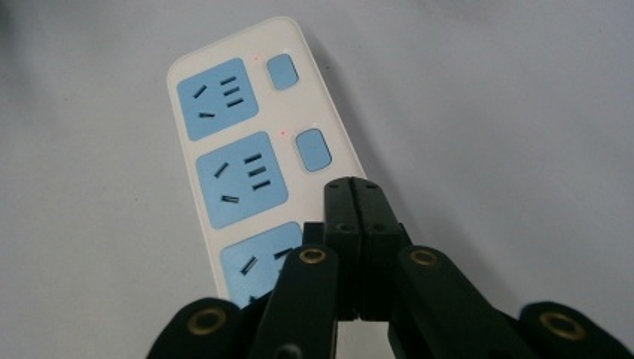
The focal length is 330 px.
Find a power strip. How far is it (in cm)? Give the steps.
Position in the image: (266, 147)
Edges: (193, 190), (343, 125)
Size in pixels = sqrt((343 - 193)^2 + (190 - 125)^2) = 163 px
Real size: about 6.9 cm
Depth = focal length * real size / size in pixels = 330 * 6.9 / 163 = 14.0 cm
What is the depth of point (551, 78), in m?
0.154
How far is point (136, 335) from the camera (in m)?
0.154
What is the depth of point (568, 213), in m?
0.136
